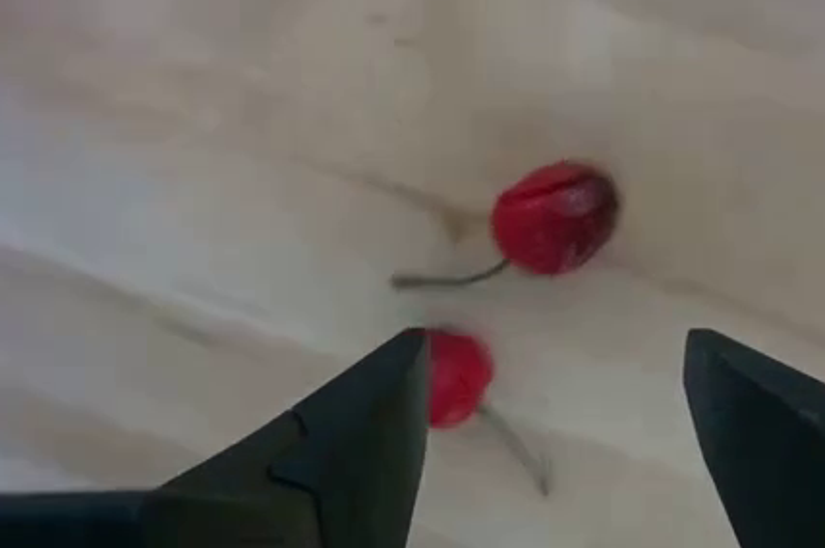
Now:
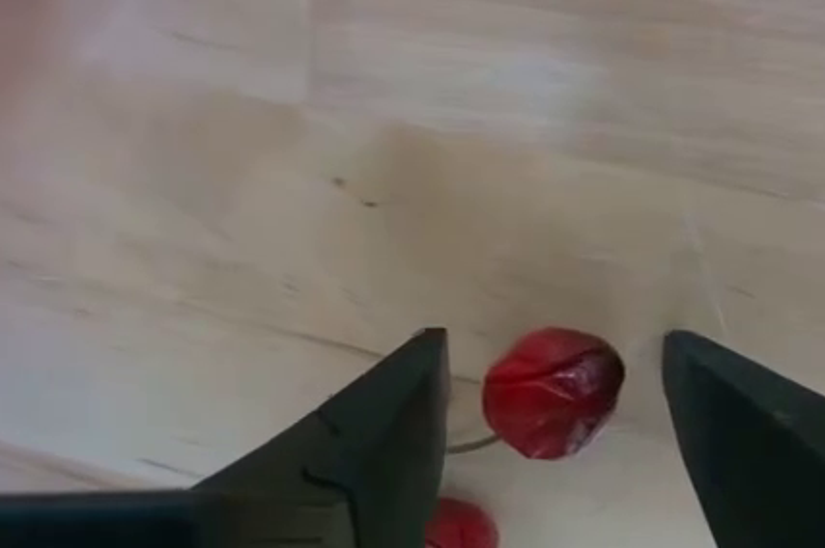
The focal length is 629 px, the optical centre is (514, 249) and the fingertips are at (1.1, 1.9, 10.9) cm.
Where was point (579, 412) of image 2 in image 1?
[576, 229]
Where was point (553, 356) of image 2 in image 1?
[557, 178]
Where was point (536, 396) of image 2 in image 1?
[539, 216]
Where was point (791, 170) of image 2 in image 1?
[785, 25]
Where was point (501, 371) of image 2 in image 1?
[509, 195]
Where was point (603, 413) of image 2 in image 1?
[600, 242]
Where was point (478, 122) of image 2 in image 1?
out of view
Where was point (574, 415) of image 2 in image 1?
[572, 236]
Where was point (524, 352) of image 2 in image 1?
[531, 180]
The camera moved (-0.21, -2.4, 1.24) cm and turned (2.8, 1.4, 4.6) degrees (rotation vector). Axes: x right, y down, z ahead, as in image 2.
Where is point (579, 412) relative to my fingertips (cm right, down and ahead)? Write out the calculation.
In image 1: (576, 229)
Lens distortion: small
Without the rotation = (576, 229) rotated by (-2.8, -1.4, -4.6) degrees = (560, 255)
Disparity in y = 255 - 412 = -157 px
Pixels from centre = 255 - 249 = 6 px
Depth = (focal length · move down - pixels from centre · move ahead) / disparity = (629 · (-2.4) - 6 · 1.24) / (-157) = (-1509.6 - 7.44) / (-157) = -1517.04 / (-157) = 9.7 cm
Right of the camera = (x - centre x) · depth / focal length = (579 - 514) · 9.7 / 629 = 1.0 cm
Down from the camera = (y - centre y) · depth / focal length = (412 - 249) · 9.7 / 629 = 2.5 cm
Offset = (right, down, depth) - fingertips = (1.0, 2.5, 9.7) - (1.1, 1.9, 10.9) = (-0.1, 0.6, -1.2) cm
Between the fingers? yes
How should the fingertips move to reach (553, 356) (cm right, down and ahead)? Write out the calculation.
In image 1: (557, 178)
Lens distortion: small
Without the rotation = (557, 178) rotated by (-2.8, -1.4, -4.6) degrees = (537, 206)
Disparity in y = 206 - 356 = -150 px
Pixels from centre = 206 - 249 = -43 px
Depth = (focal length · move down - pixels from centre · move ahead) / disparity = (629 · (-2.4) - (-43) · 1.24) / (-150) = (-1509.6 - (-53.32)) / (-150) = -1456.28 / (-150) = 9.7 cm
Right of the camera = (x - centre x) · depth / focal length = (553 - 514) · 9.7 / 629 = 0.6 cm
Down from the camera = (y - centre y) · depth / focal length = (356 - 249) · 9.7 / 629 = 1.7 cm
Offset = (right, down, depth) - fingertips = (0.6, 1.7, 9.7) - (1.1, 1.9, 10.9) = (-0.5, -0.2, -1.2) cm
Between the fingers? yes
